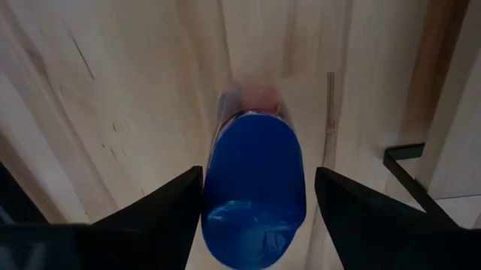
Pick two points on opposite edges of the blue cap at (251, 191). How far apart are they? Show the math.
Actual span: about 3.8 cm
Opposite edges: (204, 188), (304, 195)
Apparent span = sqrt((304 - 204)^2 + (195 - 188)^2) = 100 px
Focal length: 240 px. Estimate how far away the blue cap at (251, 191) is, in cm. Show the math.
Distance from the camera = focal length * actual span / apparent span = 240 * 3.8 / 100 = 9.1 cm
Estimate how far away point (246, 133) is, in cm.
9.2
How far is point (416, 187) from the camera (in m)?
0.15
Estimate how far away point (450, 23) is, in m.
0.14
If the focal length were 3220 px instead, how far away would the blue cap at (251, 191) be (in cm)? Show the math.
Distance from the camera = focal length * actual span / apparent span = 3220 * 3.8 / 100 = 122.4 cm
